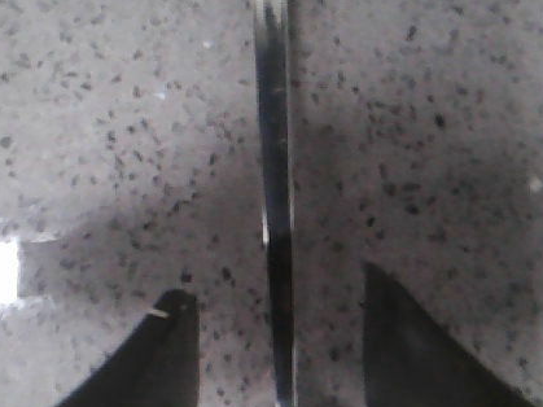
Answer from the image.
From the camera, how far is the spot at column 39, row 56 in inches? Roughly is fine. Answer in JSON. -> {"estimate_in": 5}
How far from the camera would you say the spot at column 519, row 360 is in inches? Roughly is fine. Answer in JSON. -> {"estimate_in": 6}
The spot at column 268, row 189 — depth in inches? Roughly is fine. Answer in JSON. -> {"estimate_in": 6}
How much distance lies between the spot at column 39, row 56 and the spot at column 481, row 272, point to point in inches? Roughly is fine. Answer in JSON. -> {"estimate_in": 4}
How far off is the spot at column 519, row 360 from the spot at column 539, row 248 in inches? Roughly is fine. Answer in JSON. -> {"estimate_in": 1}
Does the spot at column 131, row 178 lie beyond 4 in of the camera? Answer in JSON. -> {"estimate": true}
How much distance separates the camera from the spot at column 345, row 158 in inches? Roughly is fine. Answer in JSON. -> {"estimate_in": 6}
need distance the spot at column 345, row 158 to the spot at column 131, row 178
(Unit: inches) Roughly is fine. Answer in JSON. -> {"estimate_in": 2}
